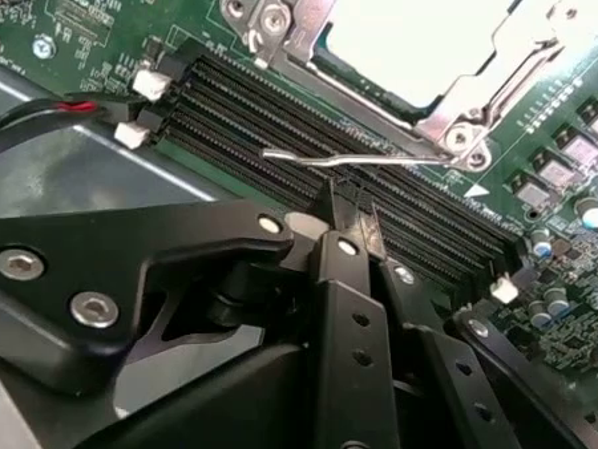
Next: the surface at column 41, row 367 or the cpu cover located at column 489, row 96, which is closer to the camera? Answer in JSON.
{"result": "surface at column 41, row 367"}
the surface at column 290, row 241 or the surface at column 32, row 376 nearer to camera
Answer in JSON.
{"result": "surface at column 32, row 376"}
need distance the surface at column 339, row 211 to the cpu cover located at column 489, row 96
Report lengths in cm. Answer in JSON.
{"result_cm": 6.5}
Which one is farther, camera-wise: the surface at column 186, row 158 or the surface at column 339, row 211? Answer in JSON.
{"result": "surface at column 186, row 158"}
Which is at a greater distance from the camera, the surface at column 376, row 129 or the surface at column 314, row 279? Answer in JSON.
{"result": "surface at column 376, row 129"}
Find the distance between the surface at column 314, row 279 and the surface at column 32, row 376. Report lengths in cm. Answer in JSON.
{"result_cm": 5.6}
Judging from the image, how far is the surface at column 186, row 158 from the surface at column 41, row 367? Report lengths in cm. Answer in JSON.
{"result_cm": 13.7}
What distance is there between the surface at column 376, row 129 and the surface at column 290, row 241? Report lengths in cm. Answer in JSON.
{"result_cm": 7.8}
